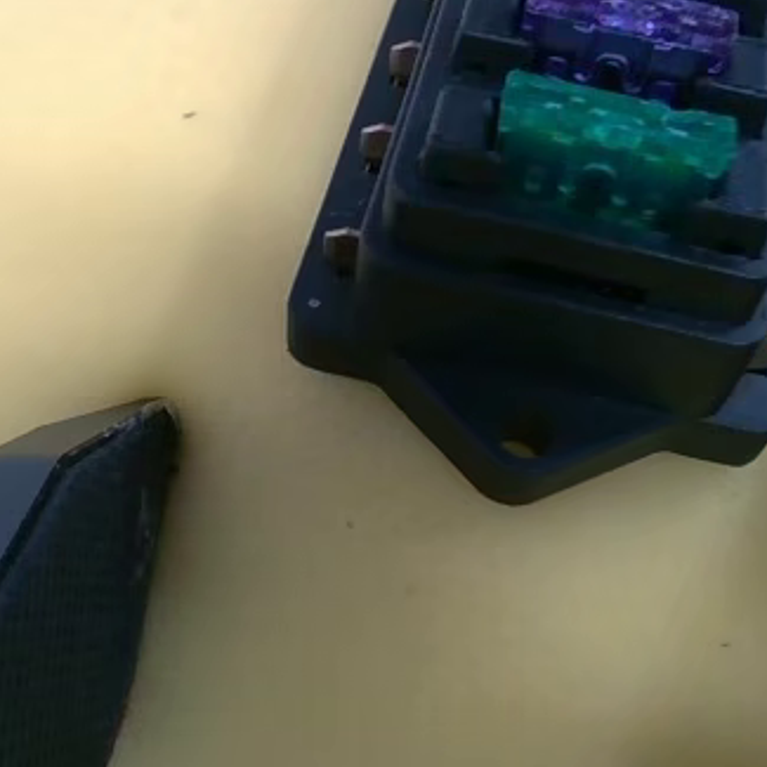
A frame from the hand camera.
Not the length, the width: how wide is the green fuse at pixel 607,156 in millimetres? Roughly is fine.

It measures about 12 mm.

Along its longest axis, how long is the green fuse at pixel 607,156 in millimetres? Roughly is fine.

20 mm, roughly.

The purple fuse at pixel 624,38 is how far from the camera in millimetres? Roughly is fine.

96 mm, roughly.

